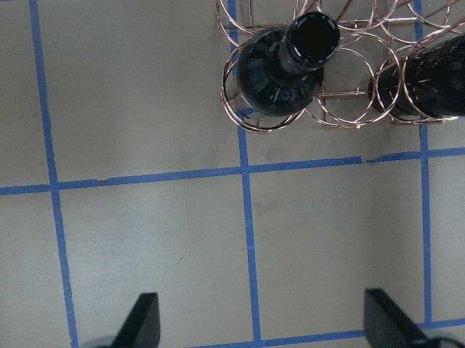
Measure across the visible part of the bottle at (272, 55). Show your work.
Physical size ~ 6.7 cm
Edges: (245, 44), (322, 75)
Apparent size = sqrt((322 - 245)**2 + (75 - 44)**2) = 83 px
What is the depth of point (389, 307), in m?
0.13
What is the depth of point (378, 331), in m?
0.13
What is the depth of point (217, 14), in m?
0.41
